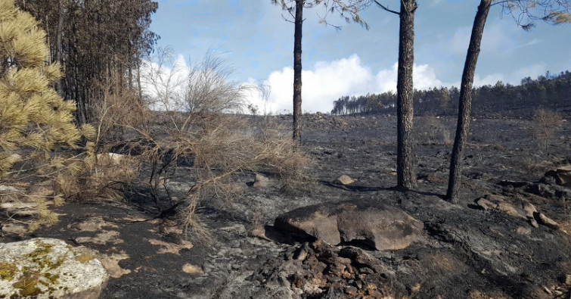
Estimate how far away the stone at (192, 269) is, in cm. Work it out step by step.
Opposite edges: (181, 266), (203, 272)
Physical size: about 27.2 cm
Size in the image = sqrt((203 - 181)^2 + (272 - 266)^2) = 23 px
Focal length: about 390 px
Depth = focal length * physical size / size in the image = 390 * 27.2 / 23 = 461.2 cm
